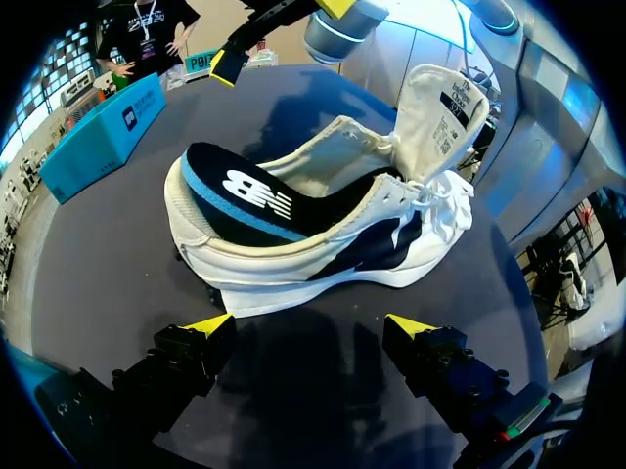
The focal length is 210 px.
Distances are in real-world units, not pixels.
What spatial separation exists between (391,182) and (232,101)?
517mm

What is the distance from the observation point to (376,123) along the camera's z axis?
36.3cm

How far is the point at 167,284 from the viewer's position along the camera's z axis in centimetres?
17.0

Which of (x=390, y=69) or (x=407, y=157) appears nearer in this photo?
(x=407, y=157)

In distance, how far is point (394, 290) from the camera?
0.600 ft

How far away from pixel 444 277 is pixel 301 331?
16.2cm

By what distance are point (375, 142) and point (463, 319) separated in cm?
19.8

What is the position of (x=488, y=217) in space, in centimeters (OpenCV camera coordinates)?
(29.5, -3.7, 24.8)

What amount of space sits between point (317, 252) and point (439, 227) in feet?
0.41

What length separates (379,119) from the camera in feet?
1.23

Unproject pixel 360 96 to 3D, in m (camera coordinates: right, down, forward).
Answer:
(0.136, -0.397, 0.461)

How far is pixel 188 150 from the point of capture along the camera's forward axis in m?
0.08

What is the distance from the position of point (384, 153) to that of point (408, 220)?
5.4cm

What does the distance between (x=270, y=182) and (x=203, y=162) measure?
5.0 cm

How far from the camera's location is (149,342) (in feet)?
0.45

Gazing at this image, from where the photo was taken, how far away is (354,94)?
46.5 centimetres

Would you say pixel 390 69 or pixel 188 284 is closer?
pixel 188 284

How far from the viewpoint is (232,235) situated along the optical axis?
99 mm

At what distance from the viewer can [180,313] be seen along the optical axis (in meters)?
0.16

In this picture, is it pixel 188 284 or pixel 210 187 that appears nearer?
pixel 210 187

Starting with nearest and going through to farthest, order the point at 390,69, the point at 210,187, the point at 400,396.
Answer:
the point at 210,187 < the point at 400,396 < the point at 390,69

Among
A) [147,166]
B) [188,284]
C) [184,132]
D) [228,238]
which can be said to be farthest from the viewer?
[184,132]

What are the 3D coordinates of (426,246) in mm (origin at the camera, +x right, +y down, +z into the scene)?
(99, 6, 158)
